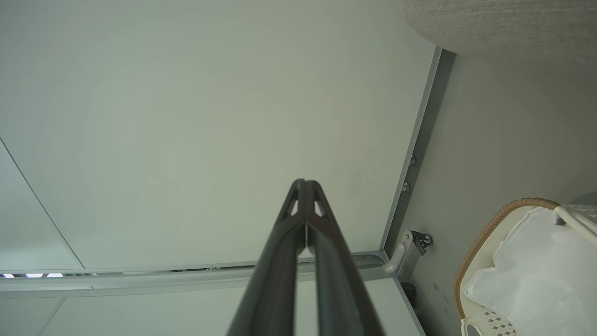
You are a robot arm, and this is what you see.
Query: Is the basket near (494, 224) more remote from the camera than pixel (129, 147)? Write 1 for yes and 0 for no.
Result: 0
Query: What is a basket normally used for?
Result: It is used for holding or carrying things, such as laundry or household items.
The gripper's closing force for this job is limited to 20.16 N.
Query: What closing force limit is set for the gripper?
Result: The closing force limit is 20.16 N.
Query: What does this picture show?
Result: A dark gripper points toward large pale panels with metal edging, with a lined basket on the grey floor nearby.
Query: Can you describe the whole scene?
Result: Large, smooth pale panels with metal edges fill much of the view, and a dark gripper reaches in from the bottom. On the right, a cream basket with a tan rim and a white lining sits on a grey floor. A beige, textured surface shows in the upper right corner.
Query: Let me know the depth of pixel (391, 34).
Result: 21.3 inches
